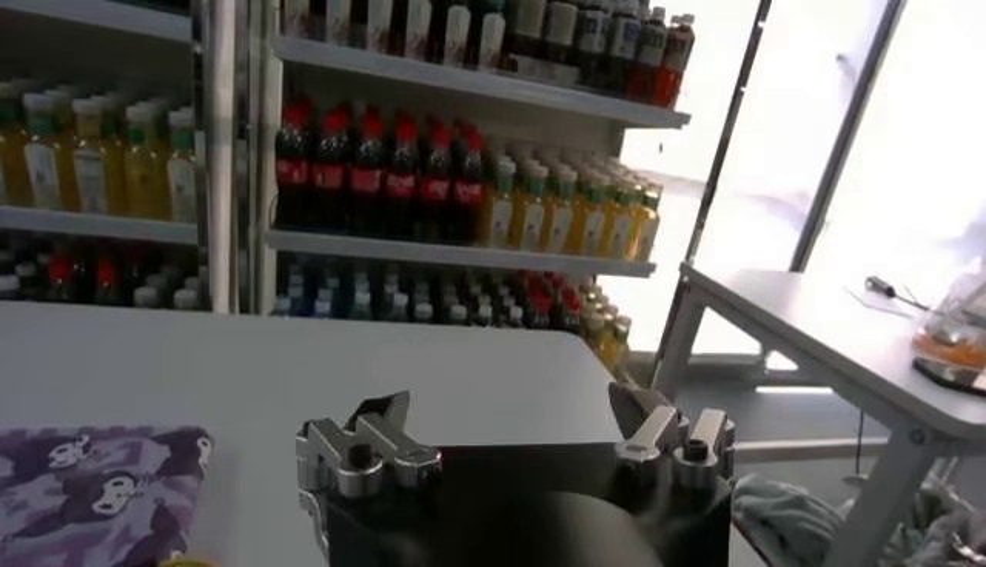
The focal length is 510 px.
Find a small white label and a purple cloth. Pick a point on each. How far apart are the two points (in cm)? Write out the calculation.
Small white label: pixel (42, 170), depth: about 88.6 cm
Purple cloth: pixel (97, 484), depth: about 26.6 cm
Offset in the image plane: about 66.5 cm
Depth offset = 88.6 - 26.6 = 62.0 cm
Total distance = sqrt(offset in the image plane^2 + depth offset^2) = sqrt(66.5^2 + 62.0^2) = 90.9 cm
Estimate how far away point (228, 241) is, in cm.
89.4
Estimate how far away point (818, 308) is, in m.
0.930
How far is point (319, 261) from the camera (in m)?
1.279
